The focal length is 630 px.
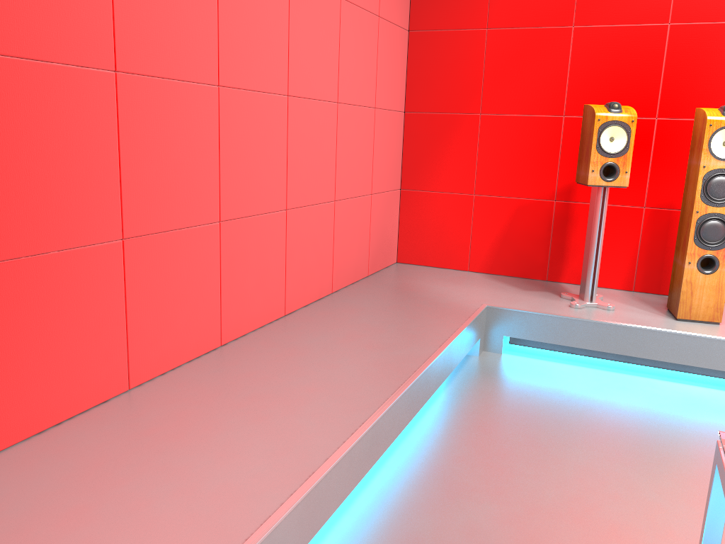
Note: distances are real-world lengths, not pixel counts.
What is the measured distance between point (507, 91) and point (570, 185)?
0.68 meters

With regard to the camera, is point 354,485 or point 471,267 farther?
point 471,267

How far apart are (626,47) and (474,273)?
1.57 meters

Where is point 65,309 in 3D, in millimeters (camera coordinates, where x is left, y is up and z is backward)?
(842, -107, -1781)

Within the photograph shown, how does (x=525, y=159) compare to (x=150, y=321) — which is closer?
(x=150, y=321)

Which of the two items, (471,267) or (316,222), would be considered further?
(471,267)

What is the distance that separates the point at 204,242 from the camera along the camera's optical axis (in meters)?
2.32

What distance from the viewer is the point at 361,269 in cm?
374

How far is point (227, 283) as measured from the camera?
8.18ft

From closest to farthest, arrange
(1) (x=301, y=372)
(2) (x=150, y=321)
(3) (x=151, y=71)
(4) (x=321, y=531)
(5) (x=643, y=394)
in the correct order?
(4) (x=321, y=531) → (3) (x=151, y=71) → (2) (x=150, y=321) → (1) (x=301, y=372) → (5) (x=643, y=394)

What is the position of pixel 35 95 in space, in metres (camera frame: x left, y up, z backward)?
(0.84, 0.45, -1.61)

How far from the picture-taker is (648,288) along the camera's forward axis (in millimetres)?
3692

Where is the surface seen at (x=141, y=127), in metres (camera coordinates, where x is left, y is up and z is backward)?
(0.69, 0.45, -1.96)

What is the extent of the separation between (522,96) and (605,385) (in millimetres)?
1807

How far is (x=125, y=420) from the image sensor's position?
6.06 feet

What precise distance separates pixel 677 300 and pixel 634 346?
0.37 metres

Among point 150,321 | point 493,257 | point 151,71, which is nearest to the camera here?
point 151,71

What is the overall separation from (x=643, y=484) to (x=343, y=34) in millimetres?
2416

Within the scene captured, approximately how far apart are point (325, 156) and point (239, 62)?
0.83 meters

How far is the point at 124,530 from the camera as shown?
1347 millimetres

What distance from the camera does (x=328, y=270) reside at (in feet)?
10.9

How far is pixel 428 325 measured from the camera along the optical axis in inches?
114

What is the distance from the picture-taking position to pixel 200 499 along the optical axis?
1.47m
